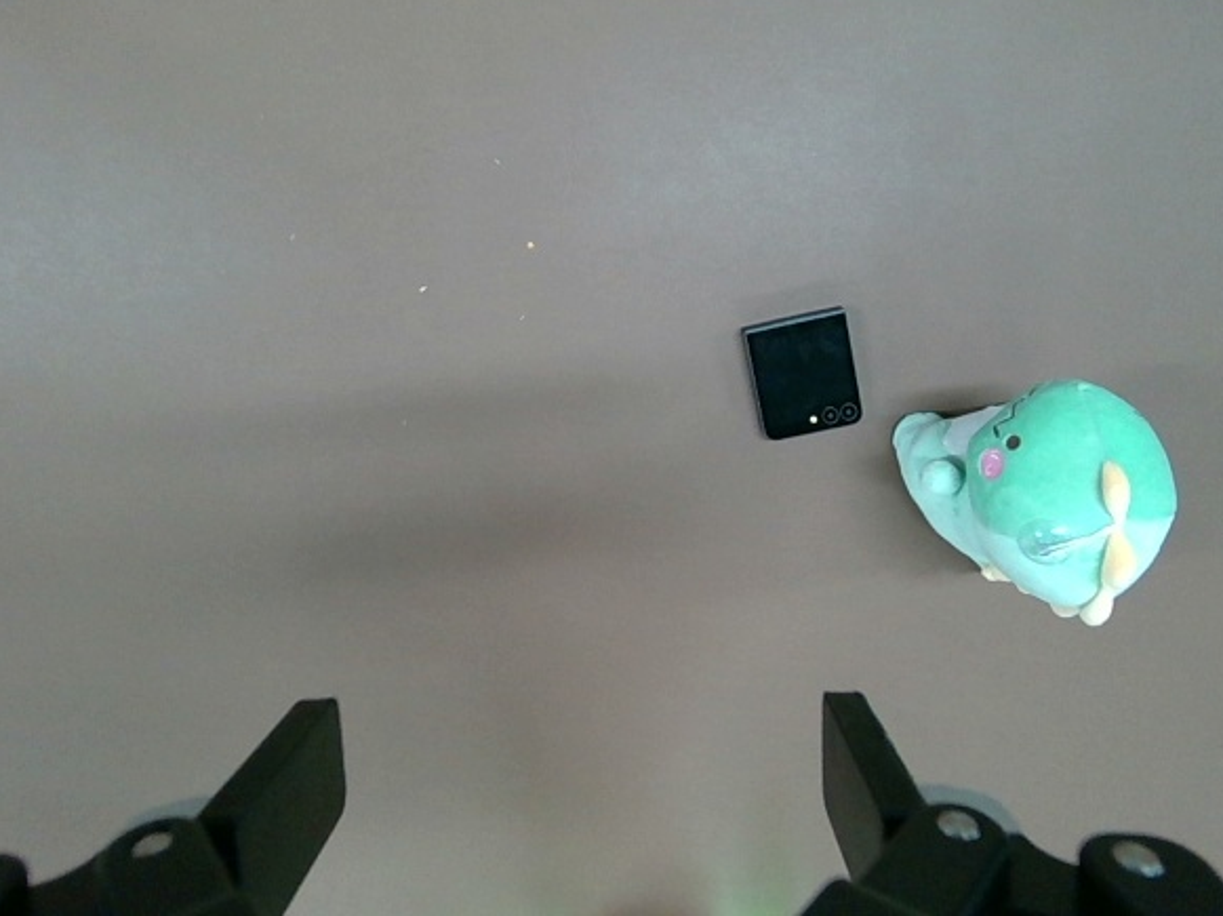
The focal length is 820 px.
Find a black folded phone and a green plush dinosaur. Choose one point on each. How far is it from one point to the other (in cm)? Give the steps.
Black folded phone: pixel (800, 375), depth ~ 57.2 cm
Green plush dinosaur: pixel (1045, 489), depth ~ 42.8 cm
Offset across the image ~ 12.1 cm
Depth offset = 57.2 - 42.8 = 14.4 cm
Total distance = sqrt(offset across the image**2 + depth offset**2) = sqrt(12.1**2 + 14.4**2) = 18.8 cm
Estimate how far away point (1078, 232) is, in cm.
55.3
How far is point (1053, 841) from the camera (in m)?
0.648
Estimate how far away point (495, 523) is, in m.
0.607
